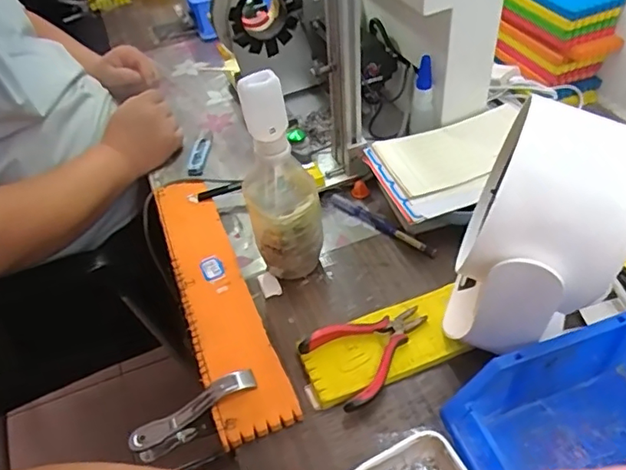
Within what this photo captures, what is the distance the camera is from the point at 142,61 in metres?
0.844

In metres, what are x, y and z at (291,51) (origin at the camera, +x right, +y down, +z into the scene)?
(-0.029, -0.252, 0.745)

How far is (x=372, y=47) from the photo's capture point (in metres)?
0.645

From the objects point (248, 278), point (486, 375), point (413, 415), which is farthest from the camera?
point (248, 278)

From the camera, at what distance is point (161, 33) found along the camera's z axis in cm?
113.9

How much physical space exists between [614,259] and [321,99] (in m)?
0.552

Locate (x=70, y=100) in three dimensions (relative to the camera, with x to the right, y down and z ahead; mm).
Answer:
(-327, -181, 731)

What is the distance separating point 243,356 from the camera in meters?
0.489

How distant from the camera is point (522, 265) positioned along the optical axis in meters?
0.362

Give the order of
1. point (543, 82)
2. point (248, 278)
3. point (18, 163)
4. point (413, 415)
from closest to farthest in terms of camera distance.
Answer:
point (413, 415)
point (248, 278)
point (18, 163)
point (543, 82)

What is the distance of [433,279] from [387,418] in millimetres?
152

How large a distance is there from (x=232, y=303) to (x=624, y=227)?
34.5 cm

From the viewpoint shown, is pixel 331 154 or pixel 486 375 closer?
pixel 486 375

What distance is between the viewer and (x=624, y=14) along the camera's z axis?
0.674 meters

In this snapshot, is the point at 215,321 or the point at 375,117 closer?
the point at 215,321

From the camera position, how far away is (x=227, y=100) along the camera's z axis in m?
0.859

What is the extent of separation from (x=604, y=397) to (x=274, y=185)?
13.79 inches

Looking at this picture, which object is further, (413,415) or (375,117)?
(375,117)

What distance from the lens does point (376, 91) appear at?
698 mm

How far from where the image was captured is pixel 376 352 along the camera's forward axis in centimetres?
48.3

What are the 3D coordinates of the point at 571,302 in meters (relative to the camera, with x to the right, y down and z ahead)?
(0.184, 0.048, 0.385)

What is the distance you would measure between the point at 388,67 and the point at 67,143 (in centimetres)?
42.4

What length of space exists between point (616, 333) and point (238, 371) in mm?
307
